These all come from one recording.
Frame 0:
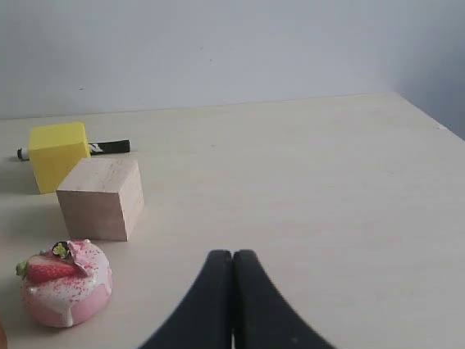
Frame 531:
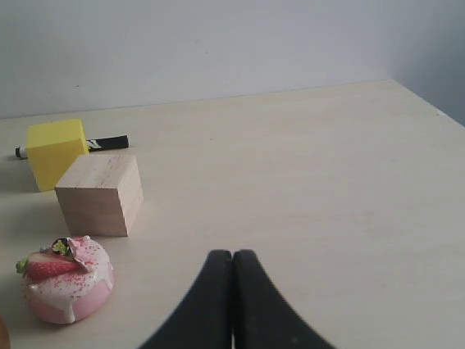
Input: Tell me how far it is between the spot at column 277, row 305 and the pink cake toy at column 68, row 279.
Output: 25.7 cm
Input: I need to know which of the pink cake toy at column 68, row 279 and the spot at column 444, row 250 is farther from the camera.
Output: The spot at column 444, row 250
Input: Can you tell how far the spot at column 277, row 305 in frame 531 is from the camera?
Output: 8.6 cm
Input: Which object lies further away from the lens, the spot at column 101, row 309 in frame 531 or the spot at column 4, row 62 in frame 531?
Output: The spot at column 4, row 62 in frame 531
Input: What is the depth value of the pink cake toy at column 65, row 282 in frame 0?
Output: 30.2 cm
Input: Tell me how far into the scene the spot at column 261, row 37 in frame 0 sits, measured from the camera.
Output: 65.4 cm
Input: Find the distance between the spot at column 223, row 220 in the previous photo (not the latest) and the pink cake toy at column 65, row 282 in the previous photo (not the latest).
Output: 17.4 cm
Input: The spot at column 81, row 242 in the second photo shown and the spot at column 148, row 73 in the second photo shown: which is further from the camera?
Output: The spot at column 148, row 73 in the second photo shown
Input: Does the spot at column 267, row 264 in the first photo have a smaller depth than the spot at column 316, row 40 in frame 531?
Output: Yes
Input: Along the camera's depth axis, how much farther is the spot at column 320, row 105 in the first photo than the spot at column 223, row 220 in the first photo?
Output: 26.5 cm
